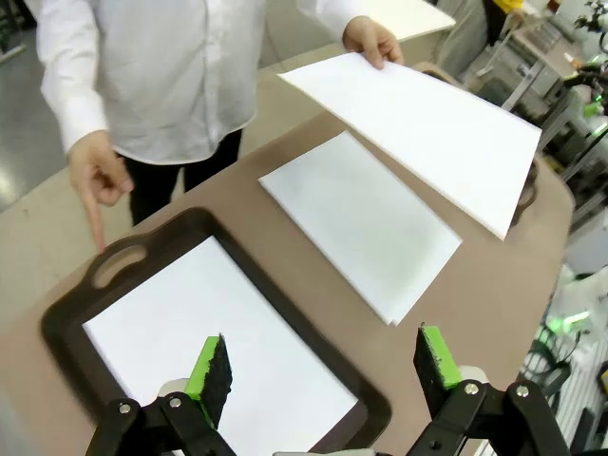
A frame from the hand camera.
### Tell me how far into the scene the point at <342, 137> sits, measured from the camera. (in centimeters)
Depth: 61.9 centimeters.

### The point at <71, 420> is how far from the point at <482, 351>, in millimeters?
Close to 603 millimeters.

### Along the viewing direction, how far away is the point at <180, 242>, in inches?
Estimated at 17.7 inches.

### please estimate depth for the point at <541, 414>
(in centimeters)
I'd estimate 7.4 centimeters.

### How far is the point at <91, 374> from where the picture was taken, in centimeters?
The depth is 34.2 centimeters.

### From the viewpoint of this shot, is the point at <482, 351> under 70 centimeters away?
Yep.

